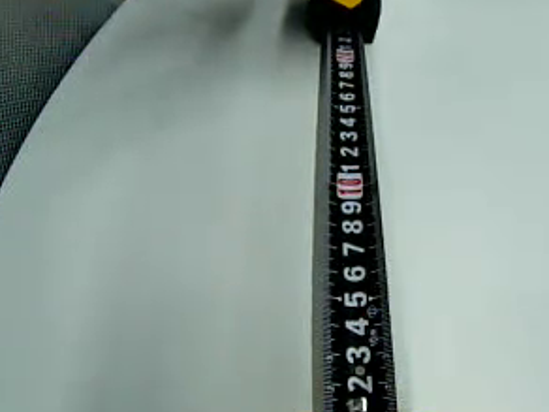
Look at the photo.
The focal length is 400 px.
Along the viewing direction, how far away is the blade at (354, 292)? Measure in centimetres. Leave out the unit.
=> 13.2
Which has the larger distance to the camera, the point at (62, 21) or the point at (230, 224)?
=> point at (62, 21)
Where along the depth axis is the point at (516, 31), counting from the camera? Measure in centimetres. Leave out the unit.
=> 24.4
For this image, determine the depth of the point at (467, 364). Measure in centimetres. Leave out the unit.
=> 12.5
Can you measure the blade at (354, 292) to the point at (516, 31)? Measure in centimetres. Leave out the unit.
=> 25.4
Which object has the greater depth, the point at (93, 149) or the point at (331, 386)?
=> point at (93, 149)
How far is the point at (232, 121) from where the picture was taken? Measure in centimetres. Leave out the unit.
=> 21.7
